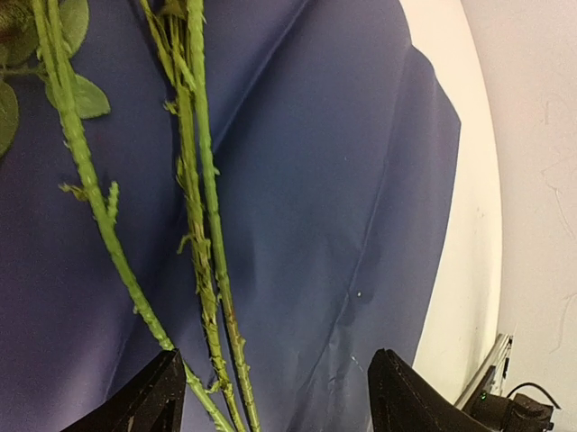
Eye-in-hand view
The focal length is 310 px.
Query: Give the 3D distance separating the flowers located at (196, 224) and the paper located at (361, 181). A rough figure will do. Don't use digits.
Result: five inches
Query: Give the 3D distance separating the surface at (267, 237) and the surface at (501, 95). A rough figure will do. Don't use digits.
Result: twenty-two inches
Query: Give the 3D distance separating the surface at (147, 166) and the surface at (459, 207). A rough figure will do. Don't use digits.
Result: thirteen inches
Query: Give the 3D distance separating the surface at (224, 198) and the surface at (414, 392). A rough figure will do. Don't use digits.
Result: five inches
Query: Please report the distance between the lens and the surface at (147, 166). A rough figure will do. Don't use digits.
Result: five inches
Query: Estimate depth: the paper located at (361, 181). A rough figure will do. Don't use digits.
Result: eight inches
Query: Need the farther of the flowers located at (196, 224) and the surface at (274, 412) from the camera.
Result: the surface at (274, 412)
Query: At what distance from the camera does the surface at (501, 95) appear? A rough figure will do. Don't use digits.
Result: eighteen inches
